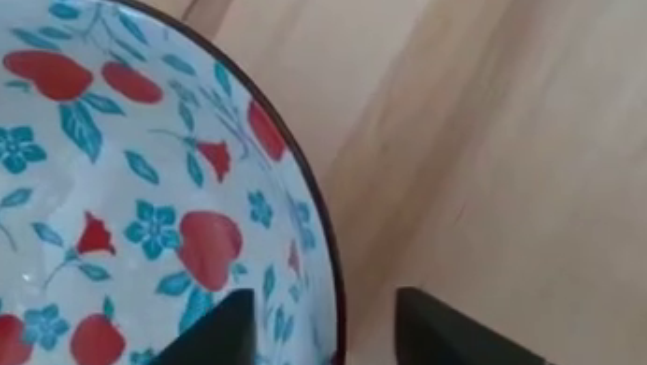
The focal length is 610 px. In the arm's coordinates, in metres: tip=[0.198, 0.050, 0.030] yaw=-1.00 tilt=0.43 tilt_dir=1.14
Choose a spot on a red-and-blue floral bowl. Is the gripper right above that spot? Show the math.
Red-and-blue floral bowl: pixel (45, 210)
Where the gripper would land: (329, 321)
Gap right in the picture ≈ -0.073 m
Gap up in the picture ≈ 0.021 m
Picture right, in the arm's axes = (cos(yaw), sin(yaw)) = (cos(-1.00), sin(-1.00)) = (0.540, -0.841)
Picture up, in the arm's axes = (-sin(yaw), cos(yaw)) = (0.841, 0.540)
Move = gap right · picture right + gap up · picture up = -0.073 · (0.540, -0.841) + 0.021 · (0.841, 0.540) = (-0.022, 0.073) m
Goal = tip + move = (0.198, 0.050) + (-0.022, 0.073) = (0.176, 0.123) m
Length of the move = √((-0.022)² + 0.073²) = 0.076 m
Lined up (within 0.02 m)? 0.076 ≥ 0.02, so no
